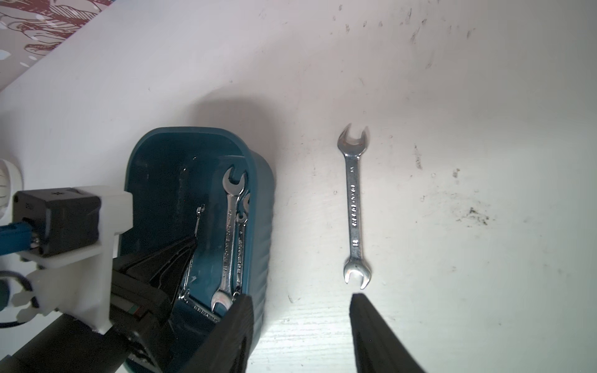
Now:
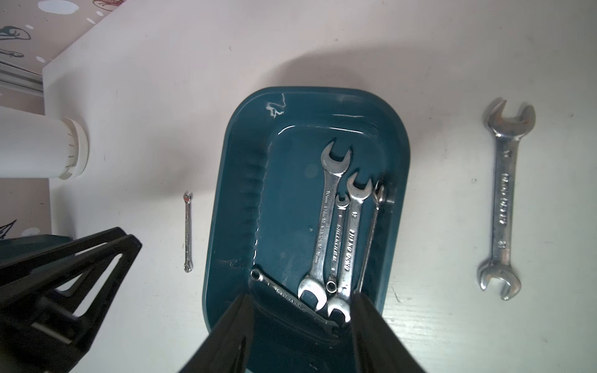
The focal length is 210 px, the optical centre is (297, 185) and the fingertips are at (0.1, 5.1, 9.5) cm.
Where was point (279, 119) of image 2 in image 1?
[183, 151]
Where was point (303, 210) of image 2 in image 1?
[213, 231]
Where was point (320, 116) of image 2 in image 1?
[213, 147]
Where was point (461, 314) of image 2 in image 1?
[336, 306]
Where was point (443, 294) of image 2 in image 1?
[322, 291]
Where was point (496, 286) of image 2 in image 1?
[357, 279]
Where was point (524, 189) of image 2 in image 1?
[369, 197]
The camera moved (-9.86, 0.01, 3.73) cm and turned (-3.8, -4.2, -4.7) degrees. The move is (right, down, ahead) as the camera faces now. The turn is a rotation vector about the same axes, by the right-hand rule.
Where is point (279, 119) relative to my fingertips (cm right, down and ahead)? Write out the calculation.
Same point in image 1: (183, 151)
Lens distortion: small
With the camera's turn undone = (183, 151) rotated by (3.8, 4.2, 4.7) degrees = (204, 130)
Disparity in x = 204 − 279 = -75 px
Pixels from centre = 204 − 297 = -93 px
Depth = (focal length × move right − pixels from centre × move ahead) / disparity = (210 × (-9.86) − (-93) × 3.73) / (-75) = (-2070.6 − (-346.89)) / (-75) = -1723.71 / (-75) = 23.0 cm
Right of the camera ≈ -2.0 cm
Down from the camera ≈ -6.7 cm
Offset = (right, down, depth) − fingertips = (-2.0, -6.7, 23.0) − (0.1, 5.1, 9.5) = (-2.1, -11.8, 13.5) cm
Is that point where the fingertips would close? no
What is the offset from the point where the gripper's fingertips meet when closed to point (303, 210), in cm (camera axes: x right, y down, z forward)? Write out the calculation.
Same point in image 1: (213, 231)
Lens distortion: small
With the camera's turn undone = (213, 231) rotated by (3.8, 4.2, 4.7) degrees = (228, 209)
Disparity in x = 228 − 303 = -75 px
Pixels from centre = 228 − 297 = -69 px
Depth = (focal length × move right − pixels from centre × move ahead) / disparity = (210 × (-9.86) − (-69) × 3.73) / (-75) = (-2070.6 − (-257.37)) / (-75) = -1813.23 / (-75) = 24.2 cm
Right of the camera ≈ 0.7 cm
Down from the camera ≈ 2.7 cm
Offset = (right, down, depth) − fingertips = (0.7, 2.7, 24.2) − (0.1, 5.1, 9.5) = (0.6, -2.4, 14.7) cm
Is that point where the fingertips would close? no
